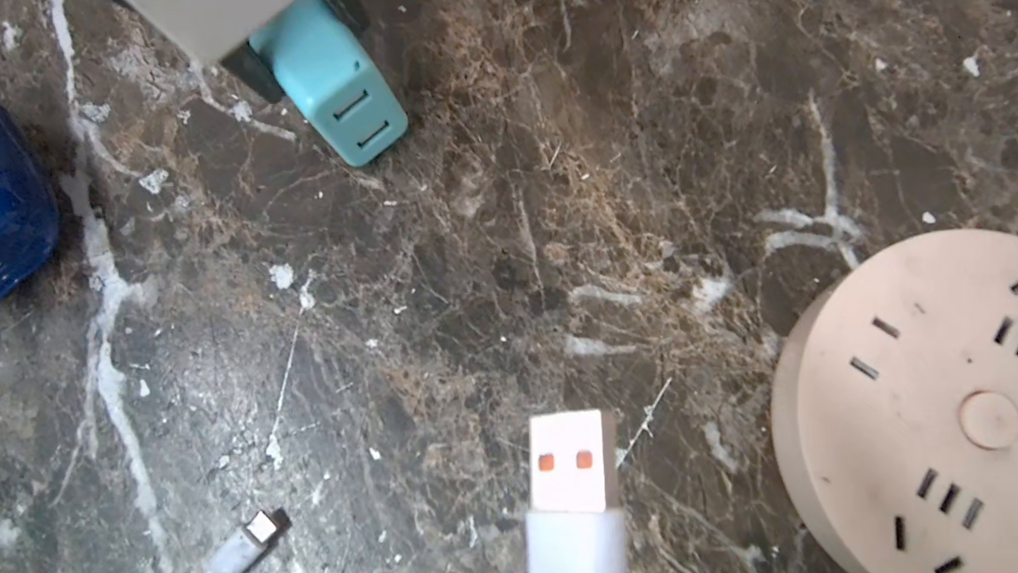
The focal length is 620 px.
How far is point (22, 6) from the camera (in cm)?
25.2
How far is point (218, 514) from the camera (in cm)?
20.2
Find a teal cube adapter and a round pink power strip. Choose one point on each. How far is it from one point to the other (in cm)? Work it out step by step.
Teal cube adapter: at (316, 59), depth ≈ 18.2 cm
Round pink power strip: at (980, 423), depth ≈ 16.5 cm
Gap in the image plane ≈ 20.7 cm
Depth gap = 18.2 − 16.5 = 1.7 cm
Distance = √(gap in the image plane² + depth gap²) = √(20.7² + 1.7²) = 20.8 cm
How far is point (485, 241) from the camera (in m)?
0.22
